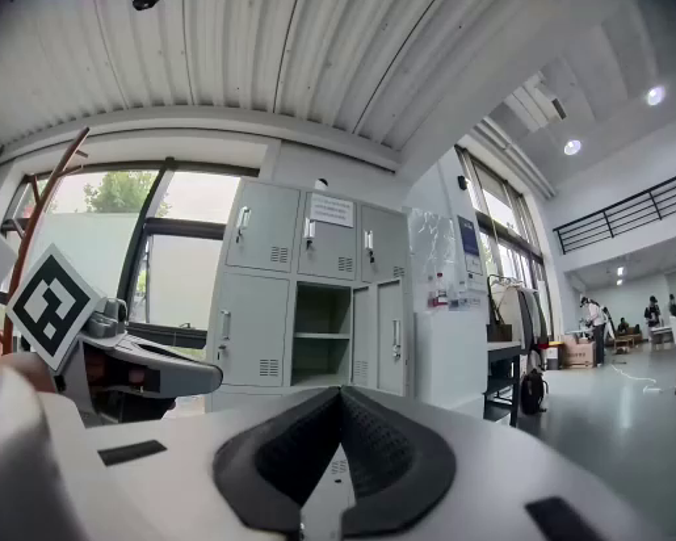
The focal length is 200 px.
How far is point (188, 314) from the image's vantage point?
123.0cm

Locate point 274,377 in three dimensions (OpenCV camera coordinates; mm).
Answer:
(-238, 396, 657)

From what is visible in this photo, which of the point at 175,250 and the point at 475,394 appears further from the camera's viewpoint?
the point at 175,250

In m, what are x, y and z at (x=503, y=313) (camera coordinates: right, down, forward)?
(1.831, 0.436, 1.768)

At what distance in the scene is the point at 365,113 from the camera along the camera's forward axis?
1.471 m

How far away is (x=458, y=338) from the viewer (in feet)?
2.950

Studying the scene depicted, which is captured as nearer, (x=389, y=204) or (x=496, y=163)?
(x=389, y=204)

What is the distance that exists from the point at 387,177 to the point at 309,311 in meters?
1.483

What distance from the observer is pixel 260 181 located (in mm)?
874

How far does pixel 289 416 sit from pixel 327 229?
884mm

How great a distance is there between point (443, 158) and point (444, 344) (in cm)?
261.4

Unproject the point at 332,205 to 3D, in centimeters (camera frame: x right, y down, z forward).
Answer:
(-2.6, -32.2, 96.1)

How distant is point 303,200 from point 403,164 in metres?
1.315

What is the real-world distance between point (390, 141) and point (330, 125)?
0.601 metres

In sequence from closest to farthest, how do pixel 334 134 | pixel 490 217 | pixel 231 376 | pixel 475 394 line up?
pixel 231 376 → pixel 475 394 → pixel 334 134 → pixel 490 217

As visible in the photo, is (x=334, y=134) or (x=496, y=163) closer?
(x=334, y=134)

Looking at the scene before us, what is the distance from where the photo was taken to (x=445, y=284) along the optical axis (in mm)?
1055

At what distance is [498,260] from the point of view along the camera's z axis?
2646 millimetres

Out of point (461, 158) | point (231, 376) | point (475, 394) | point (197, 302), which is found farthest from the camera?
point (461, 158)

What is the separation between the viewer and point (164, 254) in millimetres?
1262

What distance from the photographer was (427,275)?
1077 mm

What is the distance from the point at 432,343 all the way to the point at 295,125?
6.198 ft

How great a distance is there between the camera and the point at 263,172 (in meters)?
1.385
